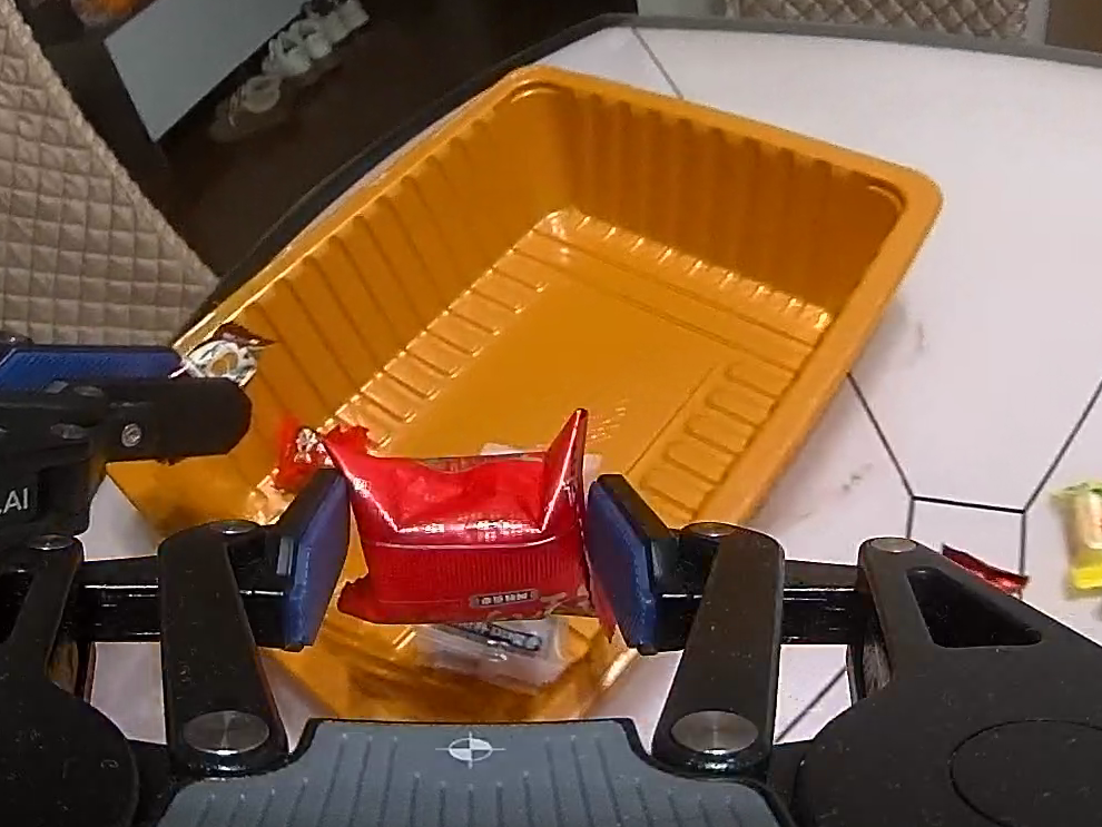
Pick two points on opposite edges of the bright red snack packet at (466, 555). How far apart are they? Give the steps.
Real span ≈ 2.9 cm
Edge pixels: (458, 457), (472, 621)
Span in pixels = sqrt((472 - 458)^2 + (621 - 457)^2) = 165 px
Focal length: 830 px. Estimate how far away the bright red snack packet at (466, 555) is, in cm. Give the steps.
Distance = focal length * real span / span in pixels = 830 * 2.9 / 165 = 14.6 cm
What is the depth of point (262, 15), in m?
2.331
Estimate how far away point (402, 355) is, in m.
0.376
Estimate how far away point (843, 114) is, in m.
0.436
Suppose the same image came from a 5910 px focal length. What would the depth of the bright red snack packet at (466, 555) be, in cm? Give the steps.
Distance = focal length * real span / span in pixels = 5910 * 2.9 / 165 = 103.9 cm
